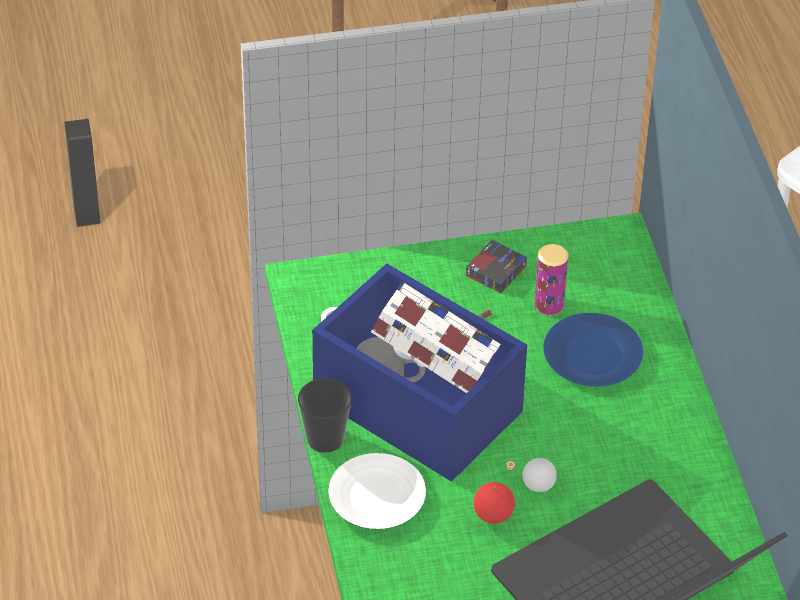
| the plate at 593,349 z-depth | 4.59 metres |
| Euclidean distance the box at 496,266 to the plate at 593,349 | 0.25 metres |
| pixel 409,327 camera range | 4.33 metres |
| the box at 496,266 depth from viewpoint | 4.70 metres |
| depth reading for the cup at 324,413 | 4.45 metres |
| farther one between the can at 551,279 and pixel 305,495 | Pixel 305,495 |
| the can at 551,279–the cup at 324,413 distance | 0.47 metres |
